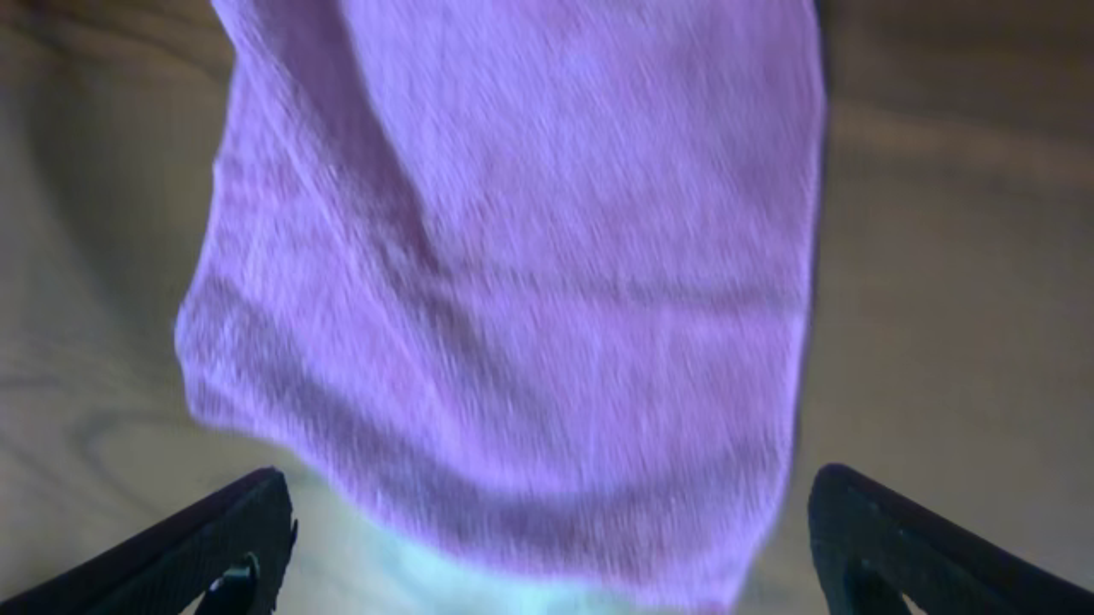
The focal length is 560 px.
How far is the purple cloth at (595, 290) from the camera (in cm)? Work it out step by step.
Physical span ≈ 29.1 cm
Edges: (203, 259), (808, 308)
Apparent span = √((808 − 203)² + (308 − 259)²) = 607 px
Distance from the camera = focal length × physical span / apparent span = 560 × 29.1 / 607 = 26.8 cm
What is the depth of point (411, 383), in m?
0.261
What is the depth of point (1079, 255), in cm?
19.3
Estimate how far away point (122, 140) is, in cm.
29.1
